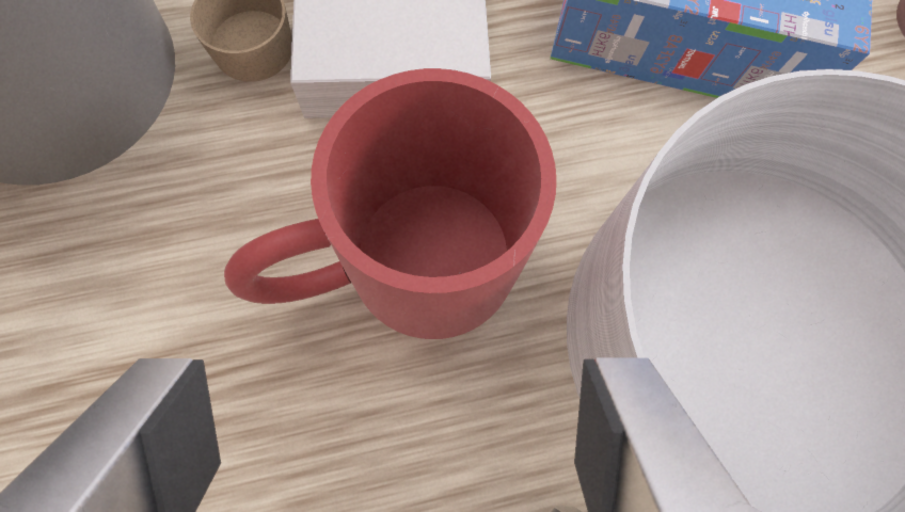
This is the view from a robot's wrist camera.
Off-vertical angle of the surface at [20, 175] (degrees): 4
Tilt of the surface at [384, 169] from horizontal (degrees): 89
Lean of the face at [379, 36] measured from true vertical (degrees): 90
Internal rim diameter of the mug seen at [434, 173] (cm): 6.5
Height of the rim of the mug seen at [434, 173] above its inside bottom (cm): 7.9
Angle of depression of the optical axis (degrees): 72
